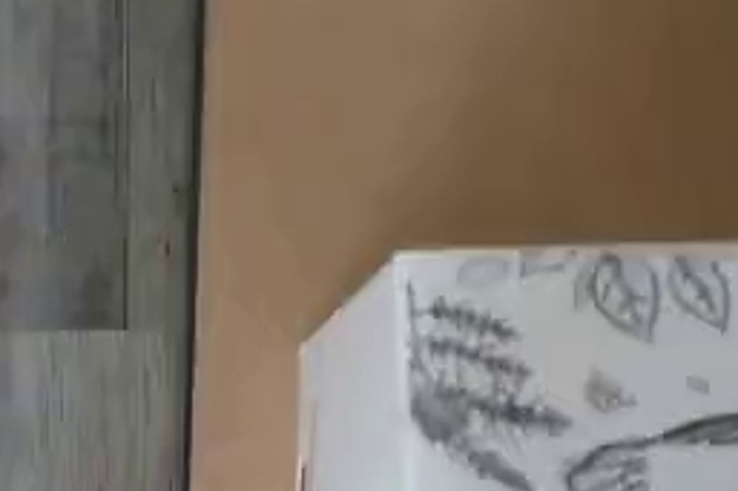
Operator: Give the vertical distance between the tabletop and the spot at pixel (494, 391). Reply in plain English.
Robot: Measured up from the tabletop, the spot at pixel (494, 391) is at 18.1 centimetres.
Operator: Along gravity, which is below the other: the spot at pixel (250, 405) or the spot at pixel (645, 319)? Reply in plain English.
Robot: The one that's lower is the spot at pixel (250, 405).
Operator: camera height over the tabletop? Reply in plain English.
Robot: The camera is 35.9 centimetres above the tabletop.
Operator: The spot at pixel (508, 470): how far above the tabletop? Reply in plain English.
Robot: Relative to the tabletop, the height of the spot at pixel (508, 470) is 18.2 centimetres.
